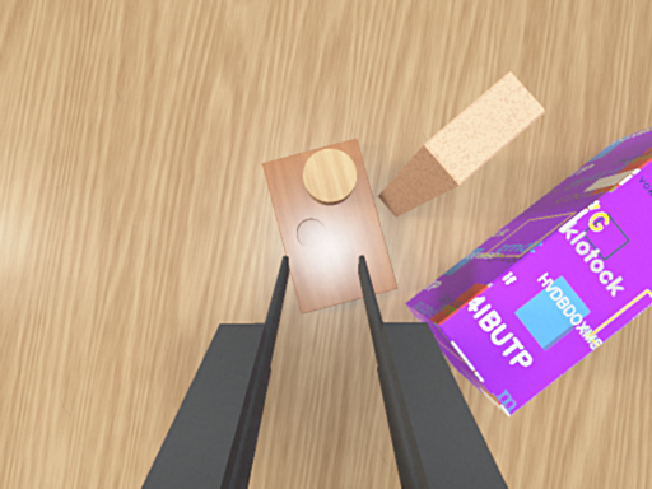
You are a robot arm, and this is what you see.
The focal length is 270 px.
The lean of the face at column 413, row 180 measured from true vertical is 0°.
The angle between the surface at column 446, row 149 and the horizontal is 0°.
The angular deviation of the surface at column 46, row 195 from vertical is 90°.
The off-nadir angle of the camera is 2°.
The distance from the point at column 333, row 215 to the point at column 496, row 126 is 9 cm.
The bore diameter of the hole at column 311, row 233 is 2 cm.
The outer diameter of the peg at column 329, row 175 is 3 cm.
